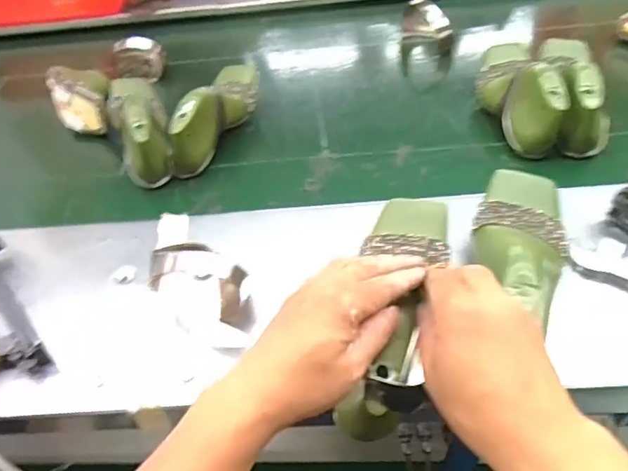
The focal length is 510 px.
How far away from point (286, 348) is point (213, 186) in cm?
43.9

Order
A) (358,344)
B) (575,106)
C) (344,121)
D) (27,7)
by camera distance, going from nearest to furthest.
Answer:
(358,344), (575,106), (344,121), (27,7)

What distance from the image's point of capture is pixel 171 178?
710mm

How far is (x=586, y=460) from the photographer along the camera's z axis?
0.280m

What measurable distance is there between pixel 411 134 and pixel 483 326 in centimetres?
50.9

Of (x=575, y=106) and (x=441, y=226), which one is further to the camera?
(x=575, y=106)

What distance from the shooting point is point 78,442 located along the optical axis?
998mm

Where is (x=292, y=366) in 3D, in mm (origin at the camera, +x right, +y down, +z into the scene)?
(-13, 80, 311)

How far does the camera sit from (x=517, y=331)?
31.3cm

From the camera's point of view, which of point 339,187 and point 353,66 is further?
point 353,66

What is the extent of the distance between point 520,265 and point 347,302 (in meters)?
0.163

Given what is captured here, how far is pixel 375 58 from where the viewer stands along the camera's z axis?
3.277ft

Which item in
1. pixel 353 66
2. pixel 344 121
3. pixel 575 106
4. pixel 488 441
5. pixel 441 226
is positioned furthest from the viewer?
pixel 353 66

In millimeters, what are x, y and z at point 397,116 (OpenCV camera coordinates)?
(132, -189, 817)

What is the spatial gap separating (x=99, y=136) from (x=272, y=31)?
49.3 cm

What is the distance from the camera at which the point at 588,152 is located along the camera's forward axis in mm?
716

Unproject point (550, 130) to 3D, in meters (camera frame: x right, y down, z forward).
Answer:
(0.313, -0.139, 0.700)

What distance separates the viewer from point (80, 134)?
2.605ft

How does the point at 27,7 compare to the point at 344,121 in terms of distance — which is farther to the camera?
the point at 27,7

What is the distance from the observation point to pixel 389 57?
3.286 ft

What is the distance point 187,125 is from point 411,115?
358 millimetres

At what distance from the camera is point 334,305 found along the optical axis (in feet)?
1.058

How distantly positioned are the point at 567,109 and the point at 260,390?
0.571 m
